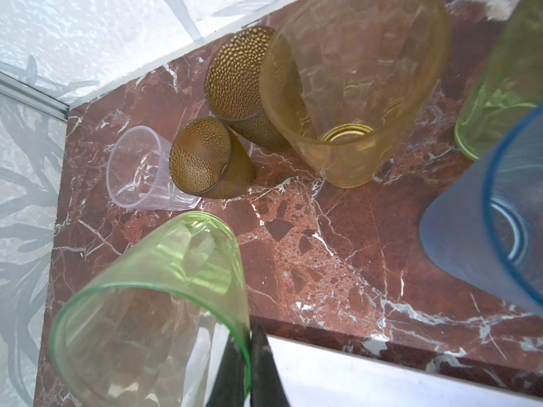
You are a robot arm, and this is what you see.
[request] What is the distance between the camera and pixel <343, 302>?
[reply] 8.9 in
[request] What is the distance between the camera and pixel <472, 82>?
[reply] 8.8 in
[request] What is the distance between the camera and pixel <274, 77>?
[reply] 5.5 in
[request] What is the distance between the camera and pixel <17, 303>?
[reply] 15.6 in
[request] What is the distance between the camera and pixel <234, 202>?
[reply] 11.1 in
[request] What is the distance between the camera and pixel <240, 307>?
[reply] 3.6 in
